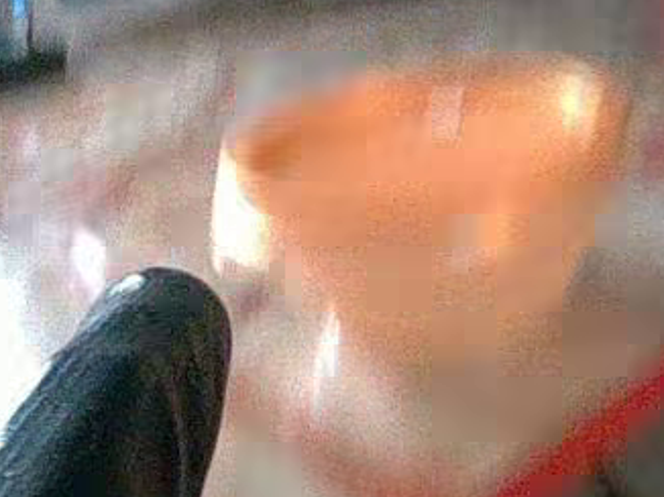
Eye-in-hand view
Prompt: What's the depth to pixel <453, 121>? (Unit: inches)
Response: around 11.5 inches

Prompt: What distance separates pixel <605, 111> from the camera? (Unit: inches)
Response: around 9.6 inches

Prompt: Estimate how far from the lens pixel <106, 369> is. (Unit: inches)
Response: around 3.0 inches

